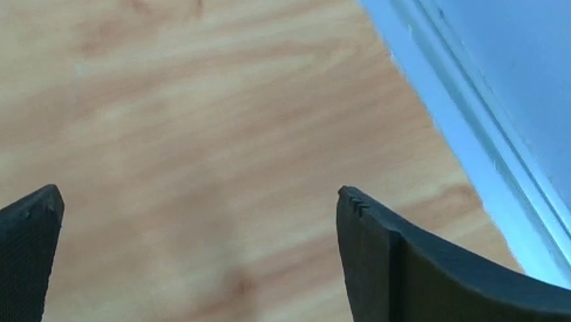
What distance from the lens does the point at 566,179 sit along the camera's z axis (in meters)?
0.36

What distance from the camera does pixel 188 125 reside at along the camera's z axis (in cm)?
28.5

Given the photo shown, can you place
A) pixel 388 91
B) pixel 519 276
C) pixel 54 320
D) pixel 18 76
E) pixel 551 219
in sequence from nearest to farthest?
pixel 519 276, pixel 54 320, pixel 18 76, pixel 388 91, pixel 551 219

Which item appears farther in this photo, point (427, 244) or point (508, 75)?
point (508, 75)

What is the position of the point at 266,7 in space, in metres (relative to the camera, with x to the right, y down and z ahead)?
(-0.013, -0.100, 0.324)

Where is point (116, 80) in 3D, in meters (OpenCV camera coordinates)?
(-0.099, -0.047, 0.284)

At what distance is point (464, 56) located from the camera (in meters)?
0.36

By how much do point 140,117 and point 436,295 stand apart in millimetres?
224

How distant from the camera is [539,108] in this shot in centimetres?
36.0

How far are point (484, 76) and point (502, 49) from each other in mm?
22

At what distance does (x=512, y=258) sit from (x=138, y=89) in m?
0.23

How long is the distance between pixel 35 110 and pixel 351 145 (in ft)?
0.60

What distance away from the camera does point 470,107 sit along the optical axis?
13.51 inches

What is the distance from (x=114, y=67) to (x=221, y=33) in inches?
2.74

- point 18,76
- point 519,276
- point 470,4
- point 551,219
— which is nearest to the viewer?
point 519,276

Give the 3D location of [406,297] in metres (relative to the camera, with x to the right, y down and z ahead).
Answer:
(0.023, 0.026, 0.102)

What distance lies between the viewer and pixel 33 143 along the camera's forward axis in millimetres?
261

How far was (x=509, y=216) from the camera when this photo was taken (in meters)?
0.32

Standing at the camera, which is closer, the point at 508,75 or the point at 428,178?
the point at 428,178

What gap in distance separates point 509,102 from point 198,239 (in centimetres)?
24.1

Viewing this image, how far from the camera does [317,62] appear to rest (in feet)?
1.04

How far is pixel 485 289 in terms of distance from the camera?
8.2 cm

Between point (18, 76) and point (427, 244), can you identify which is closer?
point (427, 244)
